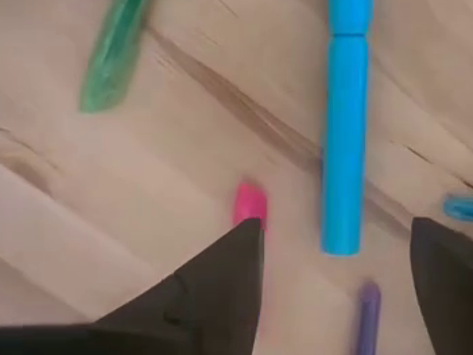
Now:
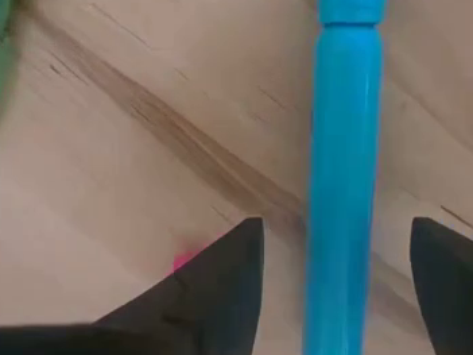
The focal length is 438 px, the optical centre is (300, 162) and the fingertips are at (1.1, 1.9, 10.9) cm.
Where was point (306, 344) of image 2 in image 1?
[322, 240]
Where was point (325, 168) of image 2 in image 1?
[337, 122]
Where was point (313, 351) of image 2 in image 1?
[327, 243]
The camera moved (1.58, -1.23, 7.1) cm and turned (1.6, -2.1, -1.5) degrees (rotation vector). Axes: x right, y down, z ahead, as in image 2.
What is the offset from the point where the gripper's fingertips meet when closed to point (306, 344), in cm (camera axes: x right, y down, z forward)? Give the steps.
Same point in image 1: (322, 240)
Lens distortion: small
With the camera's turn undone = (322, 240) rotated by (-1.6, 2.1, 1.5) degrees = (336, 254)
Shift in y = 254 − 344 = -90 px
Pixels from centre = 254 − 162 = 92 px
Depth = (focal length × move down − pixels from centre × move ahead) ÷ shift = (438 × (-1.23) − 92 × 7.1) ÷ (-90) = (-538.74 − 653.2) ÷ (-90) = -1191.94 ÷ (-90) = 13.2 cm
Right of the camera = (x − centre x) × depth ÷ focal length = (306 − 300) × 13.2 ÷ 438 = 0.2 cm
Down from the camera = (y − centre y) × depth ÷ focal length = (344 − 162) × 13.2 ÷ 438 = 5.5 cm
From the fingertips = (right, down, depth) − fingertips = (0.2, 5.5, 13.2) − (1.1, 1.9, 10.9) = (-0.9, 3.6, 2.3) cm
Between the fingers? no
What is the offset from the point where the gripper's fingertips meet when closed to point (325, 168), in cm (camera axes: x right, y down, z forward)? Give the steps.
Same point in image 1: (337, 122)
Lens distortion: small
With the camera's turn undone = (337, 122) rotated by (-1.6, 2.1, 1.5) degrees = (354, 135)
Shift in y = 135 − 168 = -33 px
Pixels from centre = 135 − 162 = -27 px
Depth = (focal length × move down − pixels from centre × move ahead) ÷ shift = (438 × (-1.23) − (-27) × 7.1) ÷ (-33) = (-538.74 − (-191.7)) ÷ (-33) = -347.04 ÷ (-33) = 10.5 cm
Right of the camera = (x − centre x) × depth ÷ focal length = (325 − 300) × 10.5 ÷ 438 = 0.6 cm
Down from the camera = (y − centre y) × depth ÷ focal length = (168 − 162) × 10.5 ÷ 438 = 0.1 cm
From the fingertips = (right, down, depth) − fingertips = (0.6, 0.1, 10.5) − (1.1, 1.9, 10.9) = (-0.5, -1.8, -0.4) cm
Between the fingers? maybe
